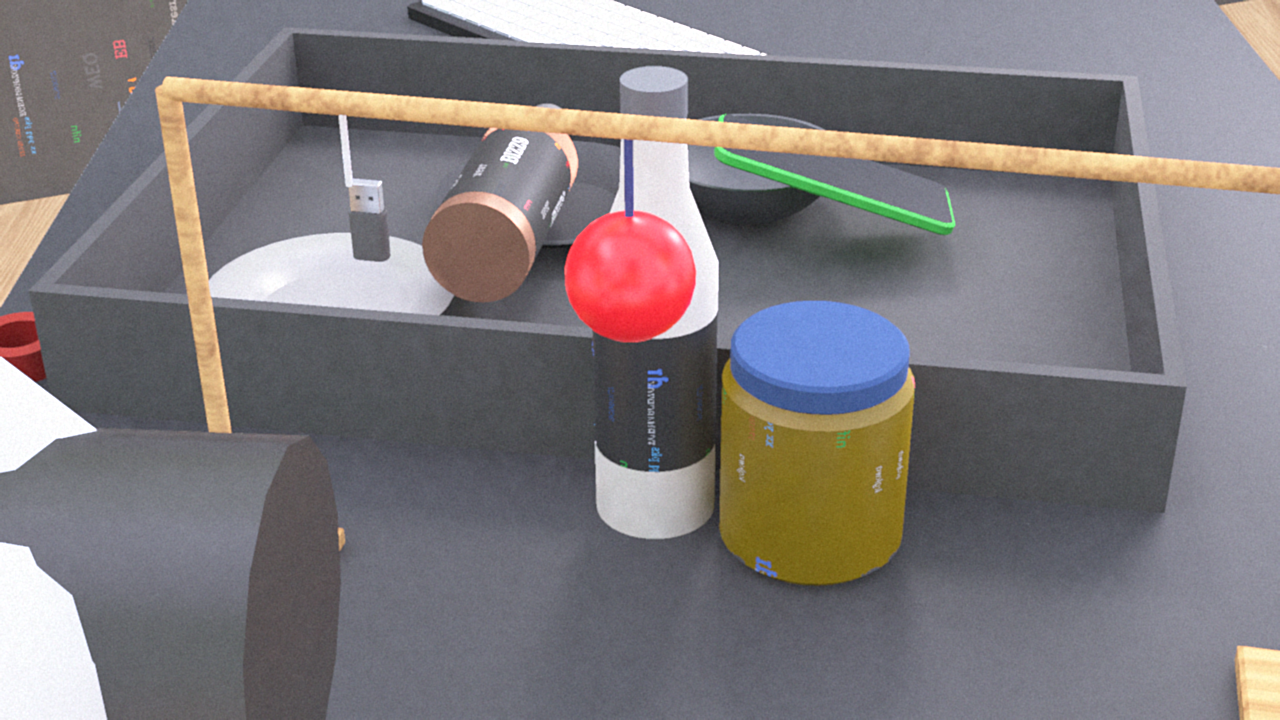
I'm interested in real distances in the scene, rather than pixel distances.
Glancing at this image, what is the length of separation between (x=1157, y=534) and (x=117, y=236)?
23.57 inches

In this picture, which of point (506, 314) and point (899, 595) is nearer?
point (899, 595)

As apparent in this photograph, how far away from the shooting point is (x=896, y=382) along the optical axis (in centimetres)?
81.4

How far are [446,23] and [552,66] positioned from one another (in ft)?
0.819

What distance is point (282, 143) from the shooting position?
1.285 metres

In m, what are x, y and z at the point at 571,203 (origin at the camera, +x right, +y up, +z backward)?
(-0.046, 0.105, -1.199)

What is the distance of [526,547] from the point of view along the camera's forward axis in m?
0.885

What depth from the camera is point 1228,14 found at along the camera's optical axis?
13.747ft

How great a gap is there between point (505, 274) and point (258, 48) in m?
0.531

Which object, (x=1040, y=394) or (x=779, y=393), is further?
(x=1040, y=394)

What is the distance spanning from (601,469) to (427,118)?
27.6 cm

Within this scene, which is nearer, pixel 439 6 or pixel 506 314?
pixel 506 314

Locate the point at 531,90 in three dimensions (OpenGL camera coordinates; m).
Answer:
(-0.077, 0.192, -1.277)

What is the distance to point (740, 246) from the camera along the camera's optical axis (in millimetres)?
1152

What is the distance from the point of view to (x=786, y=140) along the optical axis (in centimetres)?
63.3

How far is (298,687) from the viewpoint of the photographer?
383mm

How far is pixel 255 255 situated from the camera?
111.6 cm

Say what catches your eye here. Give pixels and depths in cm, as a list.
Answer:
- jar (815, 442): 80.8 cm
- plug (368, 221): 69.1 cm
